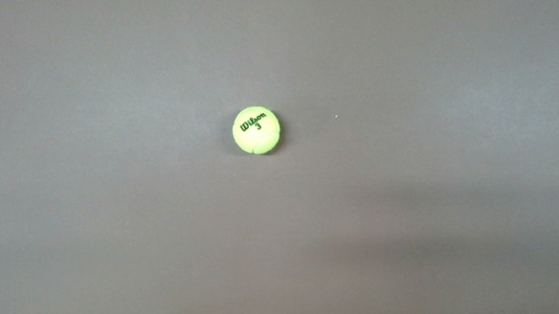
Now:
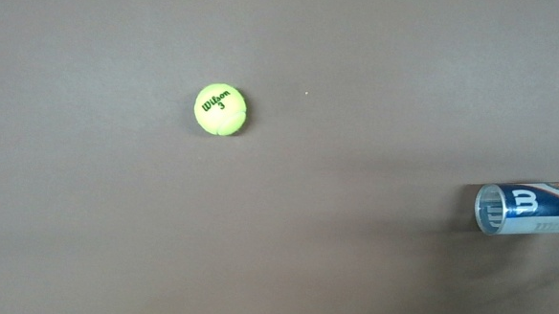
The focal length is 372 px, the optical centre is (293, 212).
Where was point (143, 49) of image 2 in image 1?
[187, 75]
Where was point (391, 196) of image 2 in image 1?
[416, 215]
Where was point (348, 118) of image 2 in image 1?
[375, 140]
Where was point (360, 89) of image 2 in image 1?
[387, 113]
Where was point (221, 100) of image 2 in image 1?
[258, 122]
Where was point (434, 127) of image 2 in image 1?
[457, 150]
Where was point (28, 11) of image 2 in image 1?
[90, 43]
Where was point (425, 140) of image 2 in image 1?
[449, 161]
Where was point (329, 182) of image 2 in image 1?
[356, 200]
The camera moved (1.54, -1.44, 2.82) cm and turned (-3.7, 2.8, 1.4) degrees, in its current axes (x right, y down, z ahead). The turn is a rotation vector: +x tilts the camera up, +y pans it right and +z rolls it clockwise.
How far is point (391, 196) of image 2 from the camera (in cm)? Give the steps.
In image 1: (416, 215)
Lens distortion: small
Without the rotation = (416, 215) rotated by (3.7, -2.8, -1.4) degrees = (396, 188)
Shift in y = 188 − 196 = -8 px, too small to triangulate
Depth ≈ 57.6 cm
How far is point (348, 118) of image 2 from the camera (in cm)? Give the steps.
In image 1: (375, 140)
Lens distortion: small
Without the rotation = (375, 140) rotated by (3.7, -2.8, -1.4) degrees = (355, 114)
Shift in x = 355 − 348 = 7 px, too small to triangulate
Depth ≈ 54.6 cm
